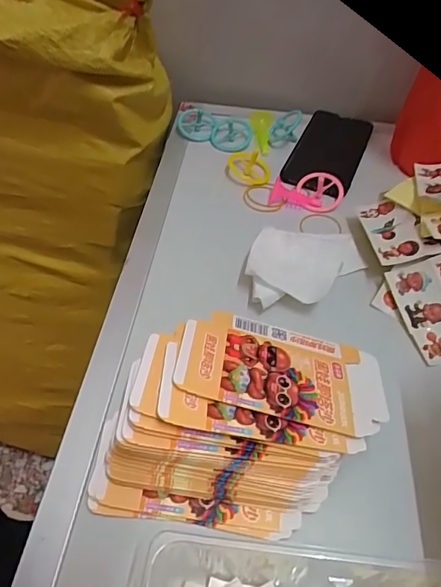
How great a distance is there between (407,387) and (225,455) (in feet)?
0.543

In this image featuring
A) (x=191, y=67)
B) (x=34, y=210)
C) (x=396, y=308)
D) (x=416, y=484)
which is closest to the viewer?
(x=416, y=484)

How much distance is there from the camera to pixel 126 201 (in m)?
0.571

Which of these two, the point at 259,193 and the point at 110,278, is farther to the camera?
the point at 110,278

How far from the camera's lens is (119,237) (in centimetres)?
61.0

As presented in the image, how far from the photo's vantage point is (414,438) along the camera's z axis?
0.338 meters

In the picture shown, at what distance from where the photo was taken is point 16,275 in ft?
2.244

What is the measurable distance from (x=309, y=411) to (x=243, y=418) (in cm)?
4.3

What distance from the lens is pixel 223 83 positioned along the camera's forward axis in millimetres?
734

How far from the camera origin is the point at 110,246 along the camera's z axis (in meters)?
0.619

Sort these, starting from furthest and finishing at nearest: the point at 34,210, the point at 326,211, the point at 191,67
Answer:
the point at 191,67 → the point at 34,210 → the point at 326,211

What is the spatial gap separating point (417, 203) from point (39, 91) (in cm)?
38.7

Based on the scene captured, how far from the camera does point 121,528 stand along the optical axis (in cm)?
29.4

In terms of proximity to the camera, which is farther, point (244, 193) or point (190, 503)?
point (244, 193)

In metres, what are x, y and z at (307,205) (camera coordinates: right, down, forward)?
(0.092, -0.093, 0.494)

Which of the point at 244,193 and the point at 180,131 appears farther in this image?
the point at 180,131

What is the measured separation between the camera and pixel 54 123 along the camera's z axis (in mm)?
505

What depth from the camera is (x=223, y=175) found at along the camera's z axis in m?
0.530

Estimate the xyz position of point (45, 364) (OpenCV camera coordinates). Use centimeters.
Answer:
(-29.7, 12.1, 79.5)

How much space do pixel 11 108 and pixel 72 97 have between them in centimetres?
7.4

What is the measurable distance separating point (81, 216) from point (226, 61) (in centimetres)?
30.5

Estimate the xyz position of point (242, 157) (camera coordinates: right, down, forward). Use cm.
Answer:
(2.5, -15.5, 53.7)

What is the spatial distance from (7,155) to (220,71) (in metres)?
0.346
